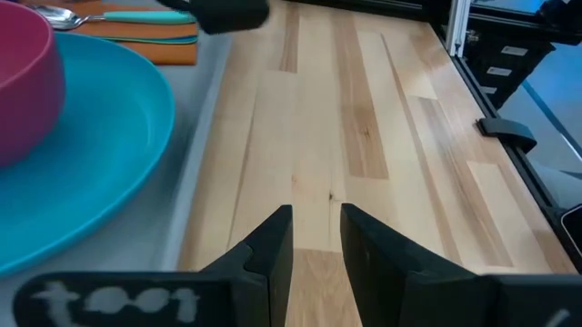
Query: How much do the fingers need to go left or right to get in line with the round blue plate at (108, 155)?
Result: Left 162 millimeters
Query: Distance from the jaw tips to the round blue plate at (108, 155) along the approach axis?
Result: 131 millimeters
